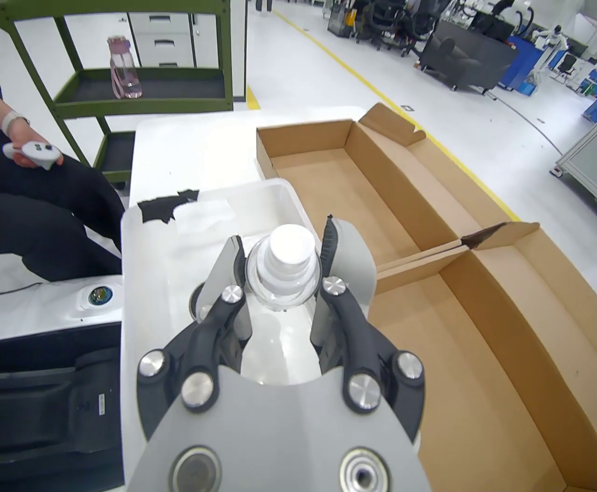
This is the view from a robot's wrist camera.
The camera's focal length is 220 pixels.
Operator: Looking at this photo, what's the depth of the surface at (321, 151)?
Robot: 48.8 centimetres.
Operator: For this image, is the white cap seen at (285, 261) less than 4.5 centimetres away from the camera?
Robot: No.
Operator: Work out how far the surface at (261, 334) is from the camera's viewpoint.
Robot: 27.5 centimetres.
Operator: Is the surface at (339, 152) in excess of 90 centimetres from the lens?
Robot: No.
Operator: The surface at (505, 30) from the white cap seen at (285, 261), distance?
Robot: 385.0 centimetres.
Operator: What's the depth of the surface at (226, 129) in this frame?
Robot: 50.7 centimetres.
